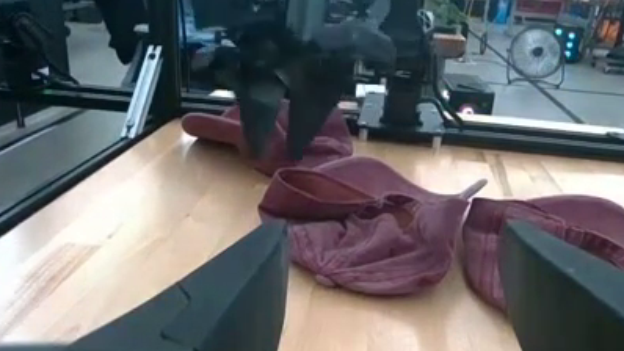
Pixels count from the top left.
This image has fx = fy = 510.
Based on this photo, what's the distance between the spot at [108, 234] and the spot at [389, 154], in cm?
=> 37.9 centimeters
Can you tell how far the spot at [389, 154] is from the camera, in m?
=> 0.697 meters
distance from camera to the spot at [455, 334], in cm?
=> 36.1 centimeters
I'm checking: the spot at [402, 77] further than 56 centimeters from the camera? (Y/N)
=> Y
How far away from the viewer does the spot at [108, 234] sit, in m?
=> 0.468 meters
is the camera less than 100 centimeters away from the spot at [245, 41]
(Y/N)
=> Y
